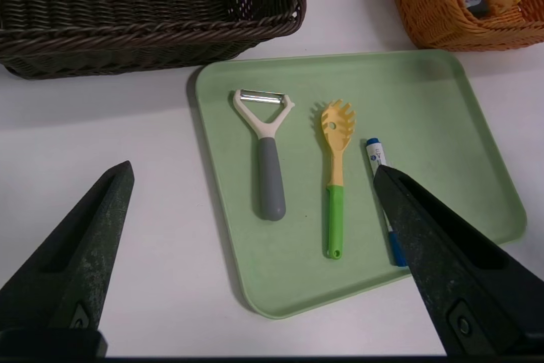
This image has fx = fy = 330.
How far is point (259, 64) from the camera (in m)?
0.372
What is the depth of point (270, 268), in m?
0.317
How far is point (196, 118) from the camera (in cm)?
34.3
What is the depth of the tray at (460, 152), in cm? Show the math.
Physical size ≈ 27.2 cm
Edge pixels: (324, 56), (392, 281)
Size in the image = sqrt((392 - 324)^2 + (281 - 56)^2) = 235 px
Distance = focal length * physical size / size in the image = 330 * 27.2 / 235 = 38.2 cm
